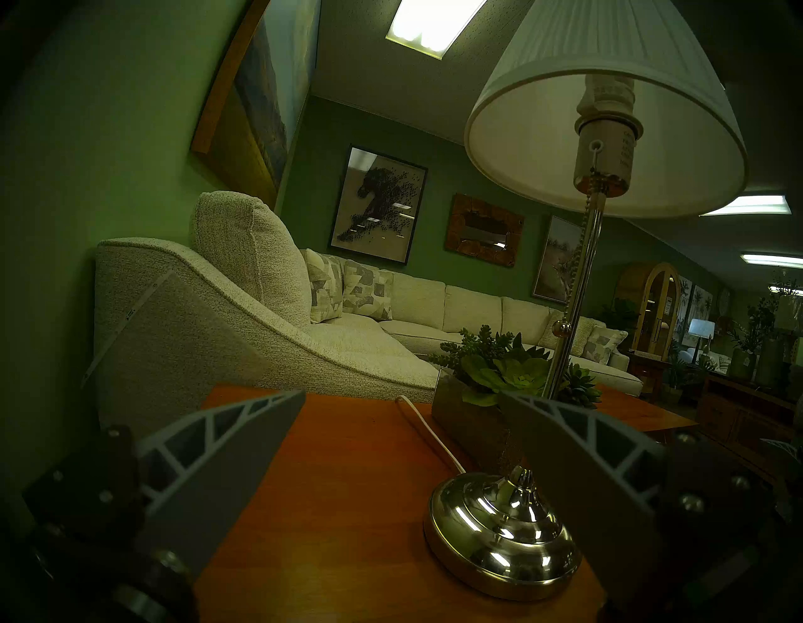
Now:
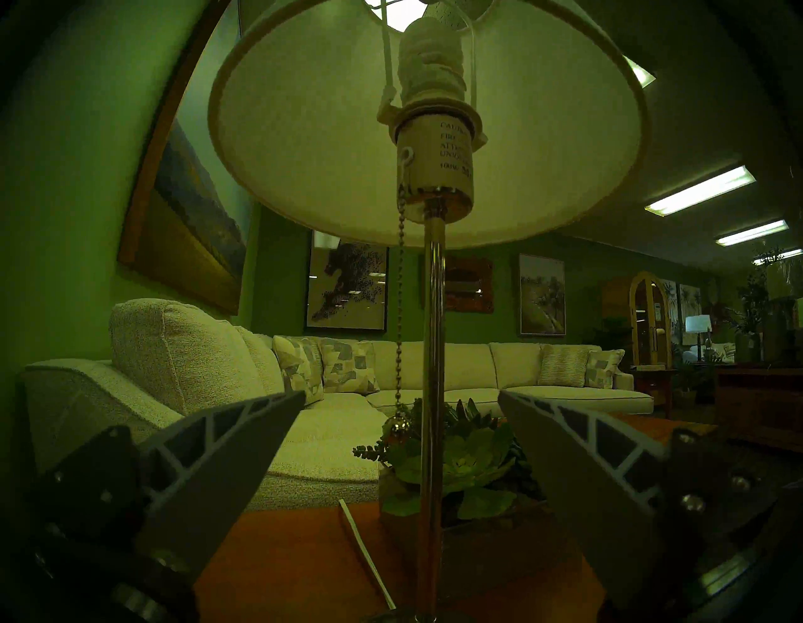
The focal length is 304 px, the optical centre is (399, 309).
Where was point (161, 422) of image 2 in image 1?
[250, 308]
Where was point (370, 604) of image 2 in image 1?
[442, 472]
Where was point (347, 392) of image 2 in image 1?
[362, 315]
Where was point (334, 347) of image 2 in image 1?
[357, 270]
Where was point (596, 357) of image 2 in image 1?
[599, 333]
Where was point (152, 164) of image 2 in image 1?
[235, 57]
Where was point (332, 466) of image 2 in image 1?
[387, 369]
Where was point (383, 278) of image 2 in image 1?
[408, 211]
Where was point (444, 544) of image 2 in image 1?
[510, 432]
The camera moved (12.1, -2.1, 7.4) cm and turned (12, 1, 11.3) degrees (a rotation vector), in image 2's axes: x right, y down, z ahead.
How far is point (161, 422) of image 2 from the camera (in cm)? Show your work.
In image 1: (250, 308)
Lens distortion: too large to triangulate
Depth ≈ 42.7 cm
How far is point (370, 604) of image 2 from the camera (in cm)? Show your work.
In image 1: (442, 472)
Lens distortion: too large to triangulate
Depth ≈ 24.5 cm
